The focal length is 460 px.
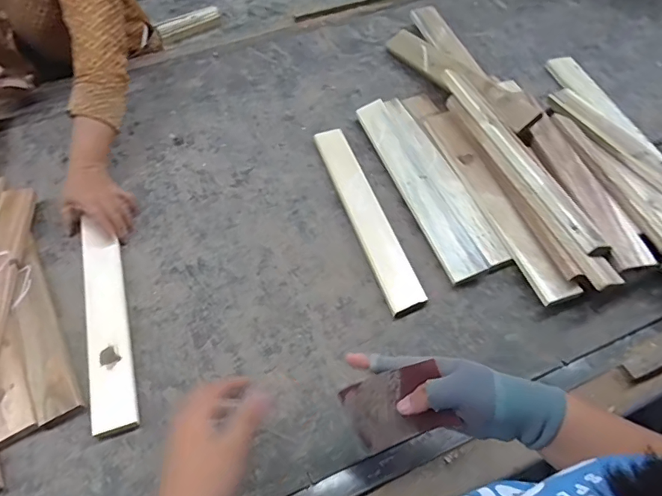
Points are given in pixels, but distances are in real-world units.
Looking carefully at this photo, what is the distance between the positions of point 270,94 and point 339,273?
411 mm

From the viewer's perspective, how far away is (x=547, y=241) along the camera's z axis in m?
0.621

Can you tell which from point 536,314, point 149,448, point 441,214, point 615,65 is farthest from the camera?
point 615,65

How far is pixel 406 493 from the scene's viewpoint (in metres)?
0.488

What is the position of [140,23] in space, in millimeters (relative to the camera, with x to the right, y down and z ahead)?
(-411, -486, 961)

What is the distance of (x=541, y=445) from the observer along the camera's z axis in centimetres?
40.2

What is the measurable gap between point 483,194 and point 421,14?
0.509 meters

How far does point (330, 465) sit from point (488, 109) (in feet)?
1.886

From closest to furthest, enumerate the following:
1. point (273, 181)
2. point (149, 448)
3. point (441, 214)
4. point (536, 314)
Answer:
point (149, 448)
point (536, 314)
point (441, 214)
point (273, 181)

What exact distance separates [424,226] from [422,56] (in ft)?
1.289

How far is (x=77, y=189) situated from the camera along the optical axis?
2.109 ft

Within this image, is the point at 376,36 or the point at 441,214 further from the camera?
the point at 376,36

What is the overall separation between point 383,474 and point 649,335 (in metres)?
0.374

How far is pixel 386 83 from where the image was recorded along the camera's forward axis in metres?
0.908

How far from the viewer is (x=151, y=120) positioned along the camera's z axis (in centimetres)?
82.9

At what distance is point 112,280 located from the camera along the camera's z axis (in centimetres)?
61.4

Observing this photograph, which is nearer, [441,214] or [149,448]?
[149,448]

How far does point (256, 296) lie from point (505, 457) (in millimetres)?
352

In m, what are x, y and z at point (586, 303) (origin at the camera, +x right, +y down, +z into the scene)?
(0.323, 0.071, 0.607)

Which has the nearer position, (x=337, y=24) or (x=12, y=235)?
(x=12, y=235)

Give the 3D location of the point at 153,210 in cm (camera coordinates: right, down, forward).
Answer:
(-28.1, -6.0, 70.5)

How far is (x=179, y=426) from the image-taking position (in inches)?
14.76

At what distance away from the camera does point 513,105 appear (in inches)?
29.56
